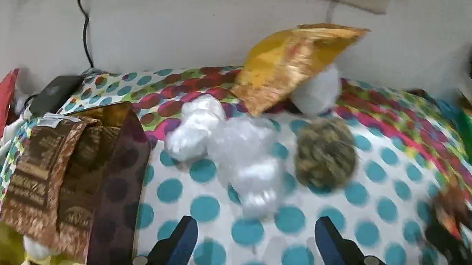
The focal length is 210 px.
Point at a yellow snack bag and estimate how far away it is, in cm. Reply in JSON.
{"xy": [284, 59], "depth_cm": 17.8}
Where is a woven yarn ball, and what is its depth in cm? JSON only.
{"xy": [324, 157], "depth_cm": 14.6}
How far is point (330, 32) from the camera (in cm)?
15.2
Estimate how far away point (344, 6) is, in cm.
20.0
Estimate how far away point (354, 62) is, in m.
0.267
